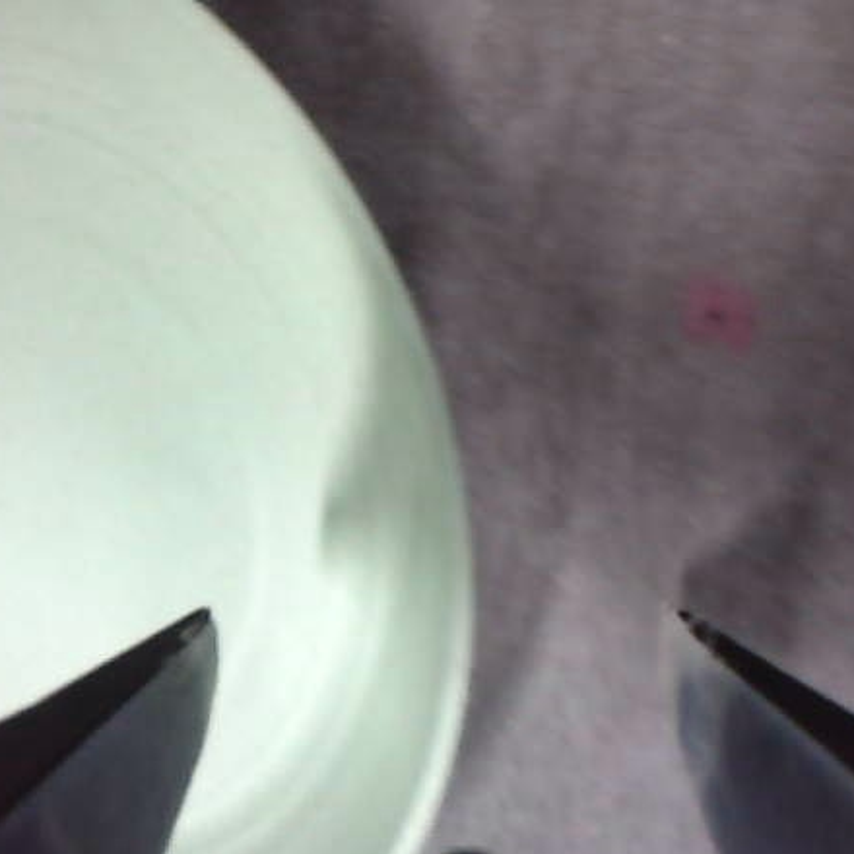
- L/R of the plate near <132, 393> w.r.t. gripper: left
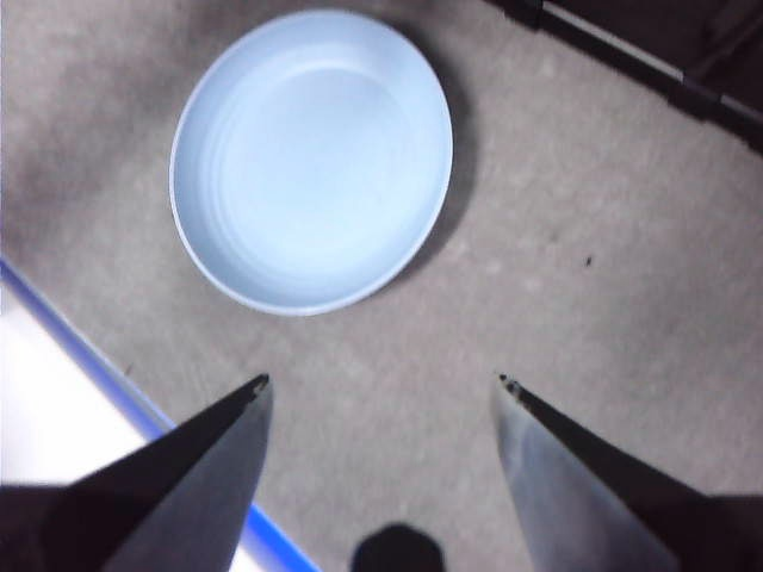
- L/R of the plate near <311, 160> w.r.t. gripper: left
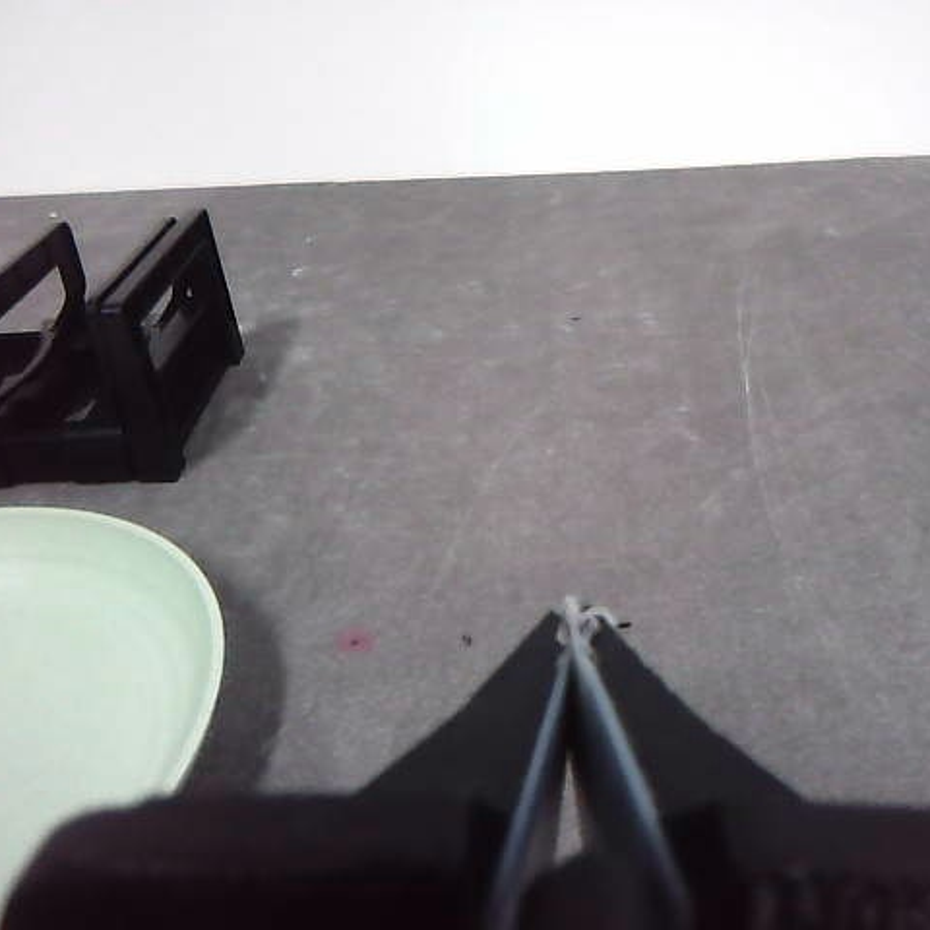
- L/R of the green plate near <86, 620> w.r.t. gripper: left
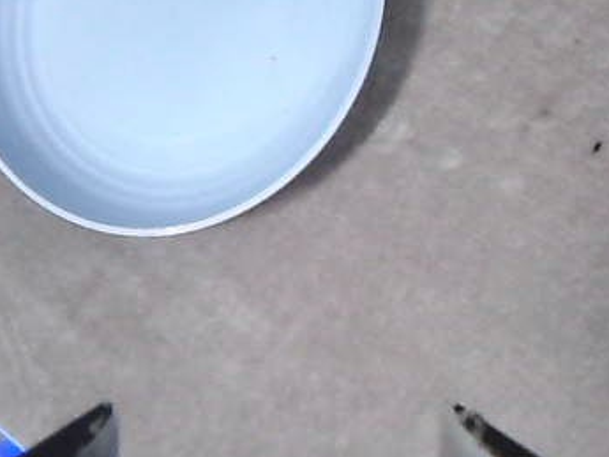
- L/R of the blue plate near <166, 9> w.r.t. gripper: left
